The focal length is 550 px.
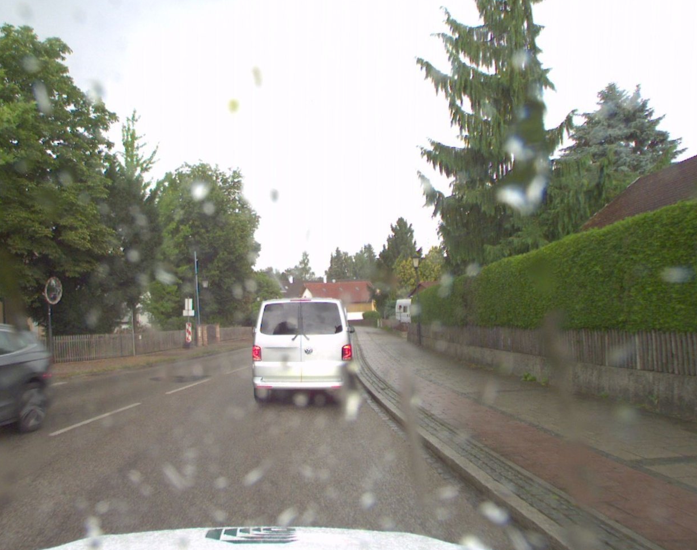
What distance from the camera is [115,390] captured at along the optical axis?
11.7 meters

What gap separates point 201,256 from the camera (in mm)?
39482

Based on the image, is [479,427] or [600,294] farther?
[600,294]

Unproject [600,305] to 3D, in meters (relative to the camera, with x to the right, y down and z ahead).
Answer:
(3.71, 0.50, 9.32)

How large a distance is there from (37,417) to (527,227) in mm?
13698

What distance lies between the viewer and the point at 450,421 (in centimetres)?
773

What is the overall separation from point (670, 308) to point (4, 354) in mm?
8710

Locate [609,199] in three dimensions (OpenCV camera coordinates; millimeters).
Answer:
(6851, -1958, 16940)

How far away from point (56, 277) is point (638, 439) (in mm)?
18412

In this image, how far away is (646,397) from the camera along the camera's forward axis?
832 centimetres

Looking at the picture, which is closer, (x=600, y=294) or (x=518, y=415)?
(x=518, y=415)

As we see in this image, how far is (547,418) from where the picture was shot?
7734 millimetres

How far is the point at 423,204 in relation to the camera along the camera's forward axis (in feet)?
64.0

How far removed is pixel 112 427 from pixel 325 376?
3.73 m

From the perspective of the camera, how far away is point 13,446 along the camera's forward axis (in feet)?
20.4

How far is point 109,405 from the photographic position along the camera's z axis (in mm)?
9615

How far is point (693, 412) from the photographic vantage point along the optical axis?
745 cm

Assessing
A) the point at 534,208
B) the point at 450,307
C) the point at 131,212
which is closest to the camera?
the point at 534,208

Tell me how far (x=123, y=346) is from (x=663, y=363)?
19.5 metres

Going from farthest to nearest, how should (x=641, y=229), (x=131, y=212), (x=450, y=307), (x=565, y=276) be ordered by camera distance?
(x=131, y=212) > (x=450, y=307) > (x=565, y=276) > (x=641, y=229)

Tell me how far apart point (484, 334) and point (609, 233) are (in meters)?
6.28

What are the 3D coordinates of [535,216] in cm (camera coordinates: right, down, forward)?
(498, -155, 1692)

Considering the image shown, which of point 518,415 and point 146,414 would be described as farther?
point 146,414
